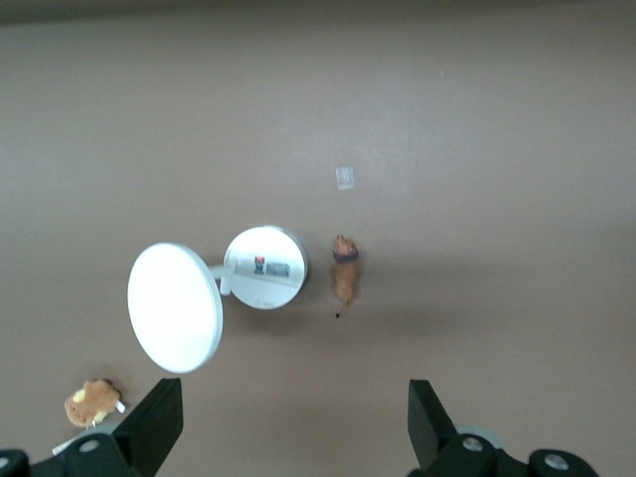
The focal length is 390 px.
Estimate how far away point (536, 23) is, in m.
0.505
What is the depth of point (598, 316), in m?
0.540
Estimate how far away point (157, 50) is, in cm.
55.8
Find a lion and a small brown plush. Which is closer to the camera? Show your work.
Lion: at (344, 270), depth ≈ 50.9 cm
Small brown plush: at (91, 401), depth ≈ 60.0 cm
Compare the depths: 50.9 < 60.0
Closer: lion
